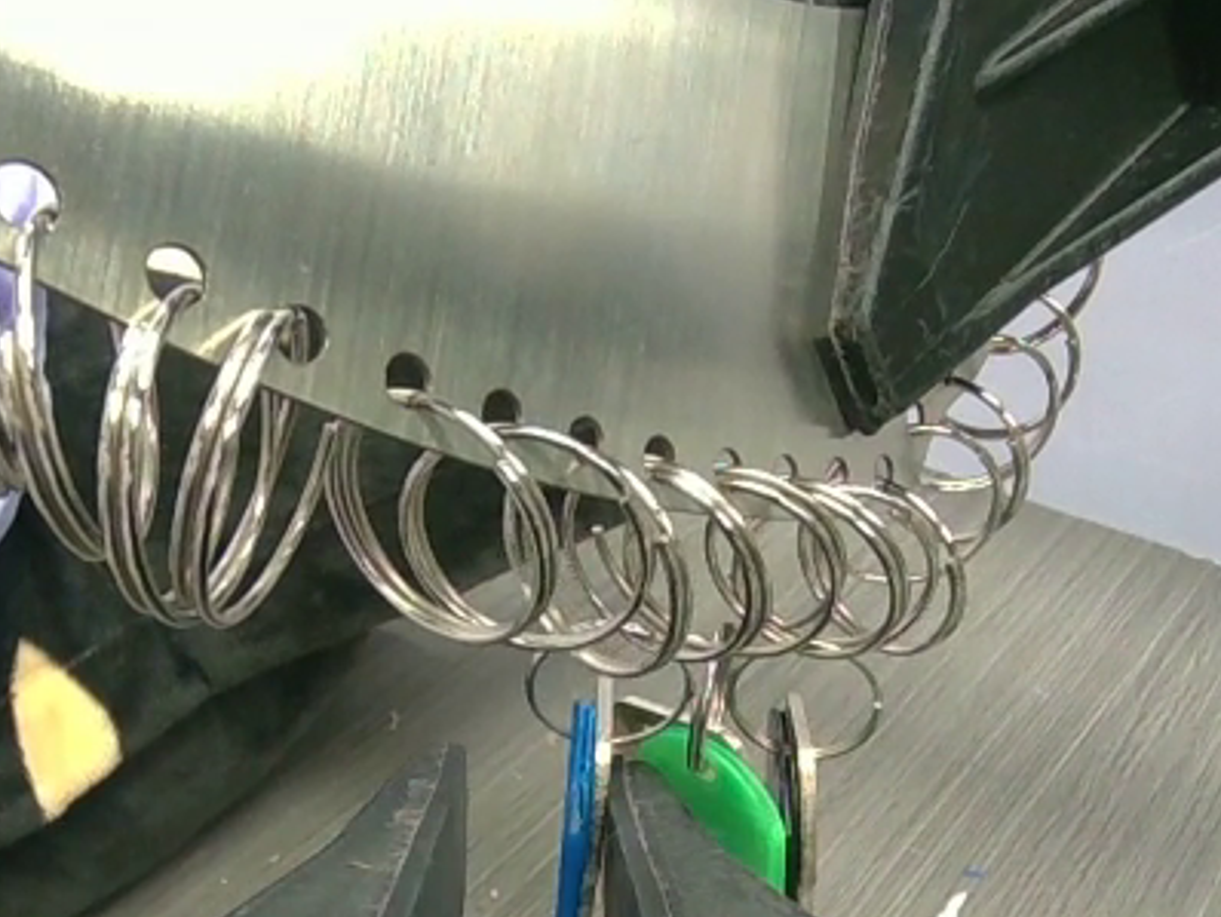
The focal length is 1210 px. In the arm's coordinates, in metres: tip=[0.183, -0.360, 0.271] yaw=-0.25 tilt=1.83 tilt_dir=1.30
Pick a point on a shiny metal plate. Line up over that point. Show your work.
Shiny metal plate: pixel (480, 127)
Spot straight below the gripper: below the image
Offset right in the image ~ 0.002 m
Offset up in the image ~ -0.015 m (as if seen from straight overhead; perspective puts the point's pixel above the landing spot)
Image right, in the arm's axes = (cos(yaw), sin(yaw)) = (cos(-0.25), sin(-0.25)) = (0.969, -0.247)
Image up, in the arm's axes = (-sin(yaw), cos(yaw)) = (0.247, 0.969)
Move = offset right * image right + offset up * image up = 0.002 * (0.969, -0.247) + (-0.015) * (0.247, 0.969) = (-0.002, -0.015) m
Target = tip + move = (0.183, -0.360) + (-0.002, -0.015) = (0.181, -0.375) m
Distance to move = sqrt((-0.002)**2 + (-0.015)**2) = 0.015 m
Lined up to begin with (within 0.02 m)? 0.015 < 0.02, so yes
